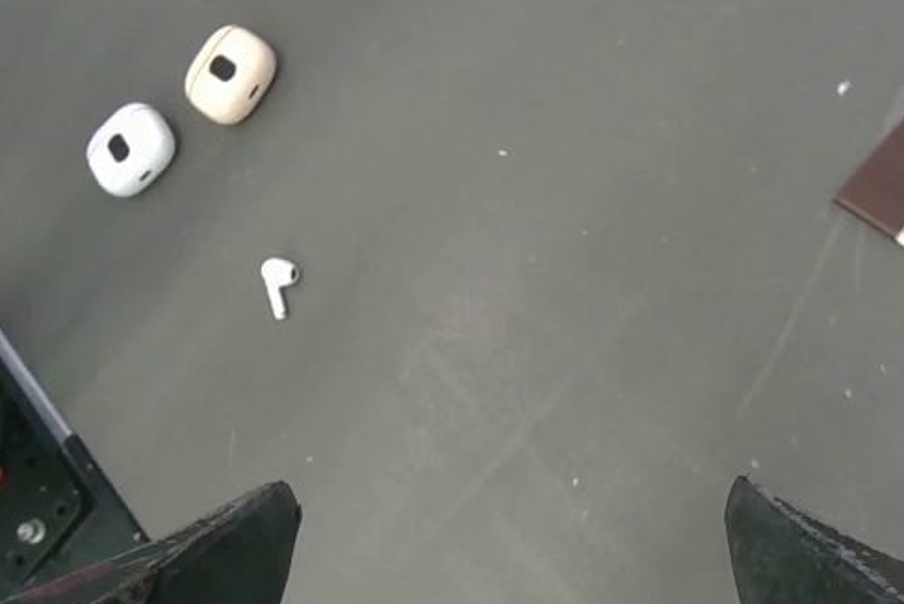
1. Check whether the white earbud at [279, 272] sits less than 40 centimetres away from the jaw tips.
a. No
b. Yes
b.
